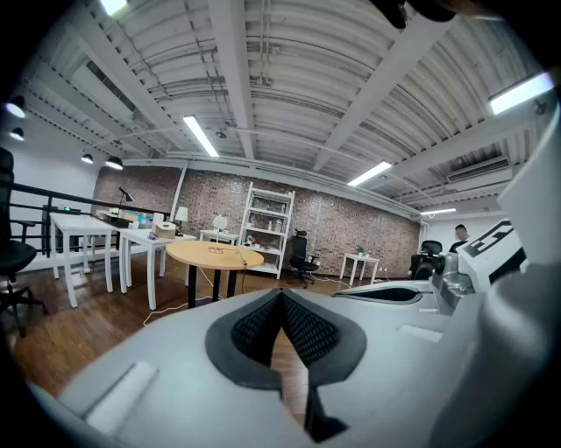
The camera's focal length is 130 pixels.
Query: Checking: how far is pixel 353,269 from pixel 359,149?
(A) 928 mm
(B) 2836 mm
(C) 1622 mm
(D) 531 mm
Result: (B)
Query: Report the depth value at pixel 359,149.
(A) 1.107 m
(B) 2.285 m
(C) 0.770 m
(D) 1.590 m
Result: (B)
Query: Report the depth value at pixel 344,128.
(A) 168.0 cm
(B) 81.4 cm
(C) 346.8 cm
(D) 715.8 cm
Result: (A)
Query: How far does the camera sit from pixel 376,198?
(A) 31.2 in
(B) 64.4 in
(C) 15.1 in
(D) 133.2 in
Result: (D)
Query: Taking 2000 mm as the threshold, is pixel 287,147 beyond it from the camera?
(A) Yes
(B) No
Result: (A)
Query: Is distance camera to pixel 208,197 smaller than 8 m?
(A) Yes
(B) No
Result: (A)
